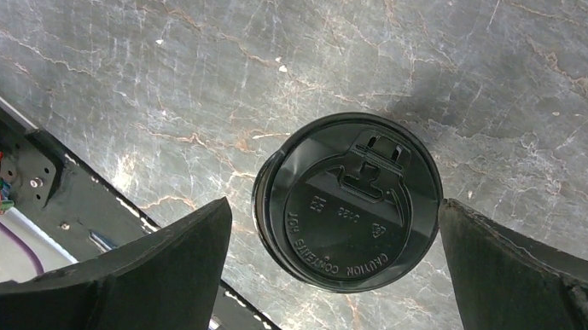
> After going 2.9 cm forward, am I still short of the black lid @ (348,191)?
No
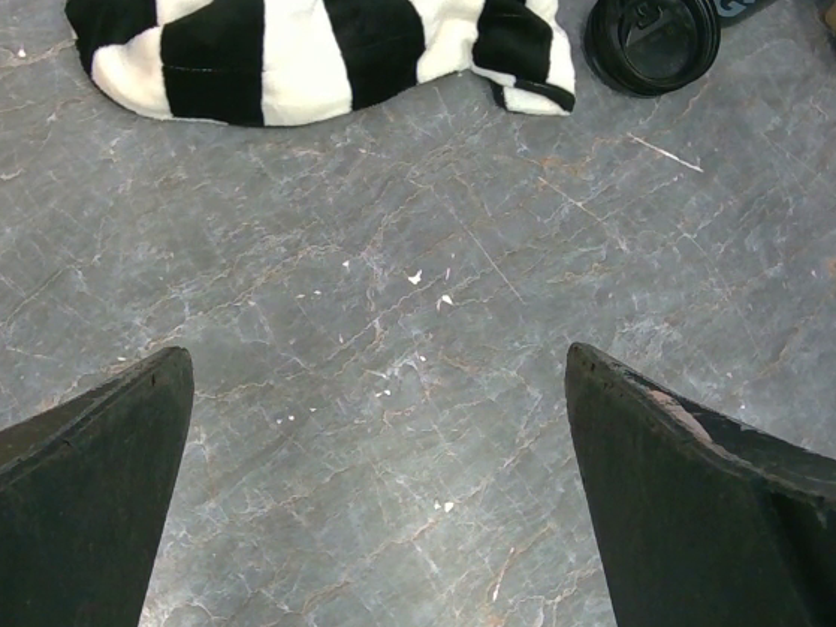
> After going 20 cm forward, am I still short of the black lid @ (652,30)?
Yes
